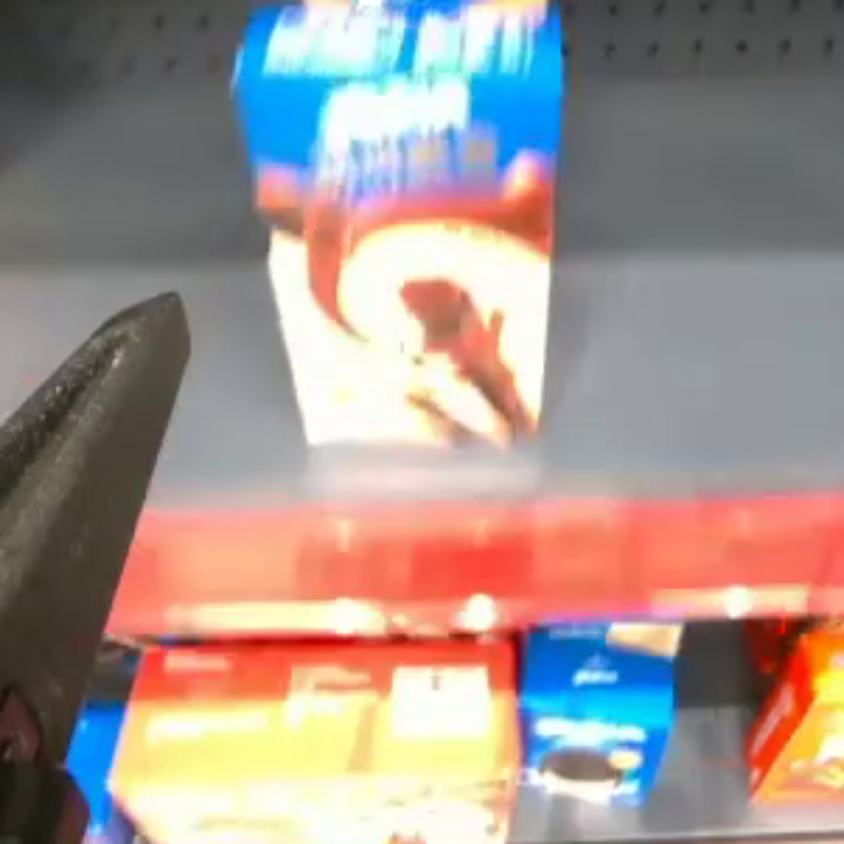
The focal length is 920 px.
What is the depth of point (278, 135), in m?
0.249
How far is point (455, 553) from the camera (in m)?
0.320
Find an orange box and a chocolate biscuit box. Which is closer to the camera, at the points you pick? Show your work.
Orange box: pixel (312, 744), depth ≈ 53.0 cm
Chocolate biscuit box: pixel (399, 107), depth ≈ 23.9 cm
Comparison: 23.9 < 53.0
Answer: chocolate biscuit box
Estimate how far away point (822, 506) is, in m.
0.318
